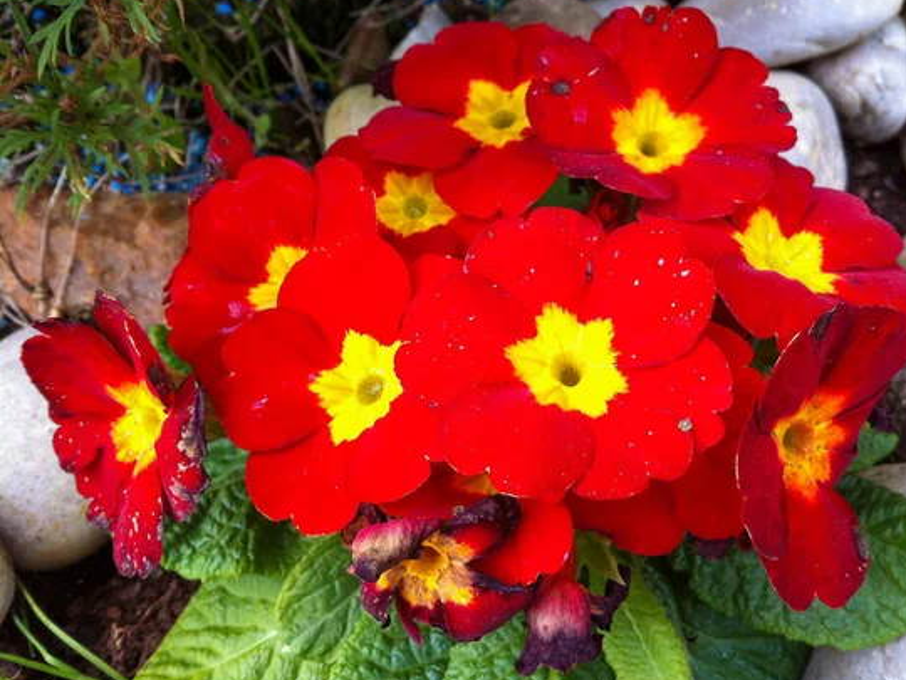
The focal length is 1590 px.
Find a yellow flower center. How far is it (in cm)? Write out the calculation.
Pixel: (569, 363)
Endpoints: (532, 338), (619, 393)
Size in pixels = √((619 - 532)² + (393 - 338)²) = 103 px
Physical size ≈ 1.4 cm
Distance = focal length × physical size / size in pixels = 1590 × 1.4 / 103 = 21.6 cm
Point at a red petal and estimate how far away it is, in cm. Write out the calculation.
Pixel: (517, 442)
Endpoints: (443, 422), (589, 462)
Size in pixels = √((589 - 443)² + (462 - 422)²) = 151 px
Physical size ≈ 2.0 cm
Distance = focal length × physical size / size in pixels = 1590 × 2.0 / 151 = 21.1 cm
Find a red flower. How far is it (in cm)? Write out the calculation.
Pixel: (571, 356)
Endpoints: (403, 336), (728, 373)
Size in pixels = √((728 - 403)² + (373 - 336)²) = 327 px
Physical size ≈ 4.4 cm
Distance = focal length × physical size / size in pixels = 1590 × 4.4 / 327 = 21.4 cm
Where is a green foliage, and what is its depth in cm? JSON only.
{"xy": [891, 581], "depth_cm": 25.1}
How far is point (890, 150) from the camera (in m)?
0.37
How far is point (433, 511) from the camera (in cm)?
21.1
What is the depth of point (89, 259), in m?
0.33
